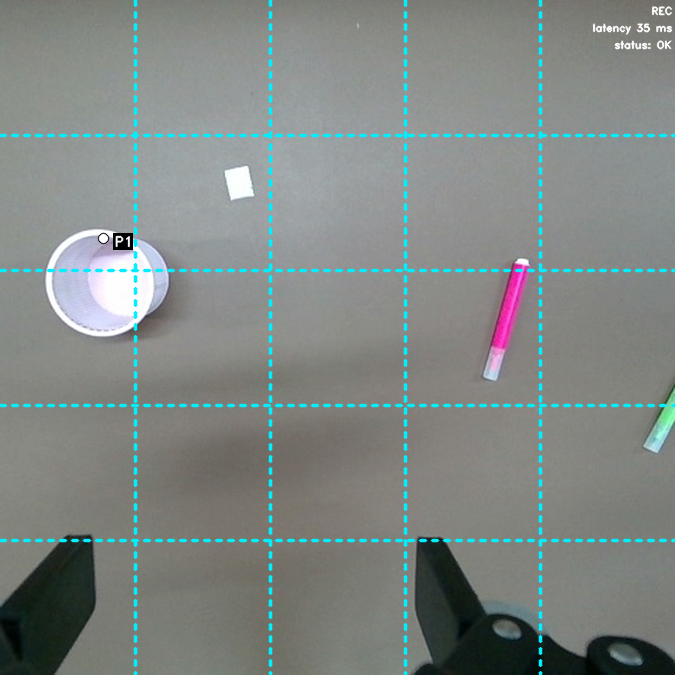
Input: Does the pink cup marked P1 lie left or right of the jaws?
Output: left
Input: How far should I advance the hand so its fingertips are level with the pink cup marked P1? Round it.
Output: approximately 32cm
